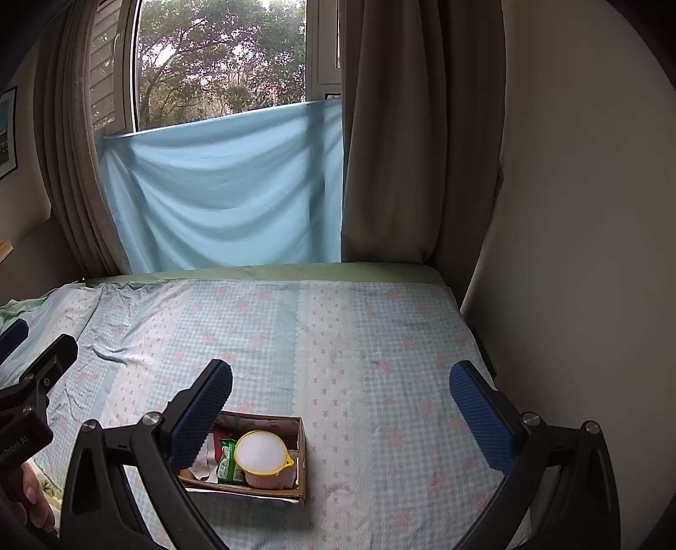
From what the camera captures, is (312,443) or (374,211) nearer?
(312,443)

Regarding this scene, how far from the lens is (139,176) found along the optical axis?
0.897m

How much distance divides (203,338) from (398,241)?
0.774 metres

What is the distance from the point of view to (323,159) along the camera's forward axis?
0.975m

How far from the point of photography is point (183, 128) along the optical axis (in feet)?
2.653

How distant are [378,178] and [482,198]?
0.393 meters

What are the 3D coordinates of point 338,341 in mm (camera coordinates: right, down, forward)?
(0, 146, 736)

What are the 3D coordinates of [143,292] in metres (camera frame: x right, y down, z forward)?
(-0.830, 0.011, 0.879)

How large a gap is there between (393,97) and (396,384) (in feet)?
2.752

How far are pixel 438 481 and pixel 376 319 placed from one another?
1.671 feet

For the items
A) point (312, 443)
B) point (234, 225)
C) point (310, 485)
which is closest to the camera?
point (310, 485)

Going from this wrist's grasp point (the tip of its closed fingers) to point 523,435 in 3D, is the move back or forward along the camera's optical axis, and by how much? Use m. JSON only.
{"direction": "back", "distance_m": 0.070}

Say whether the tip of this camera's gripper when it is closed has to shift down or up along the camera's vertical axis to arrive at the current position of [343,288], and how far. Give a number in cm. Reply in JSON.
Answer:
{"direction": "up", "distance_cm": 4.1}

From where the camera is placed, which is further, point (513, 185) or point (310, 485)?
point (513, 185)

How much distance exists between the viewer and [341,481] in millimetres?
437

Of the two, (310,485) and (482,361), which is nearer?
(310,485)

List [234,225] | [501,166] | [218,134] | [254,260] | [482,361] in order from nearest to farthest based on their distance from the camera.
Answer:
[482,361]
[501,166]
[218,134]
[234,225]
[254,260]

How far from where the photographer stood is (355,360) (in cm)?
68.5

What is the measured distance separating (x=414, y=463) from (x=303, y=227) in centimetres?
103.1

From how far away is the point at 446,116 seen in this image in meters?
0.662

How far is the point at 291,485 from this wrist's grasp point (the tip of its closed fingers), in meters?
0.478

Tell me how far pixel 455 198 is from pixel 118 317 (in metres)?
1.395

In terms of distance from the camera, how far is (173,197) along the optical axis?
99.8cm

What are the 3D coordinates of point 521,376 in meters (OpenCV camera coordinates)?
(0.597, 0.283, 0.658)

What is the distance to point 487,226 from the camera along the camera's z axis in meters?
0.854

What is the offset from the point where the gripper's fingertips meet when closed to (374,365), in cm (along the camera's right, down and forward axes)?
(9.7, 16.5, 54.2)

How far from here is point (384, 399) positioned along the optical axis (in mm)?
593
